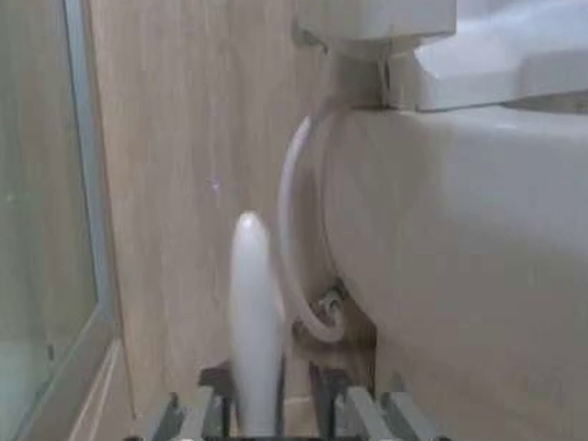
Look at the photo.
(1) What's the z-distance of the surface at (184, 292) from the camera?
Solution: 0.738 metres
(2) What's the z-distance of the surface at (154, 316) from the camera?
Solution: 0.732 metres
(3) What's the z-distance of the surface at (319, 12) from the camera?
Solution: 0.446 metres
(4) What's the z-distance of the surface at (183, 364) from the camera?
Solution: 0.741 metres
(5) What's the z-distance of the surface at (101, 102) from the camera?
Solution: 0.711 metres
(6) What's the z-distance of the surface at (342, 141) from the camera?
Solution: 0.587 metres
